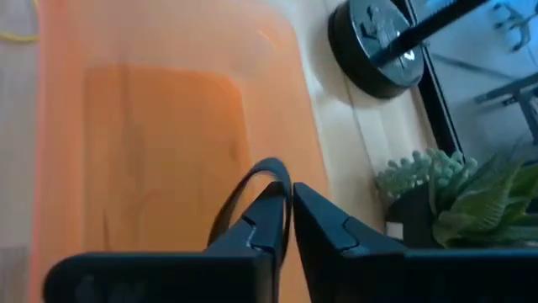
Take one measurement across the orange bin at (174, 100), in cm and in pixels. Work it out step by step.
Actual size ≈ 19.5 cm
Opposite edges: (38, 151), (319, 151)
Size in pixels = 319 − 38 = 281 px
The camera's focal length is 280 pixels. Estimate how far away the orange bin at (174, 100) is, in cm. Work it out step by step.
Depth = focal length × actual size / size in pixels = 280 × 19.5 / 281 = 19.4 cm
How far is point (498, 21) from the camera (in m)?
3.382
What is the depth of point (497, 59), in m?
3.029
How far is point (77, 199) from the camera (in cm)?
14.8
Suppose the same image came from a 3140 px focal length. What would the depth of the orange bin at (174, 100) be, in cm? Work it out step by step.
Depth = focal length × actual size / size in pixels = 3140 × 19.5 / 281 = 217.9 cm
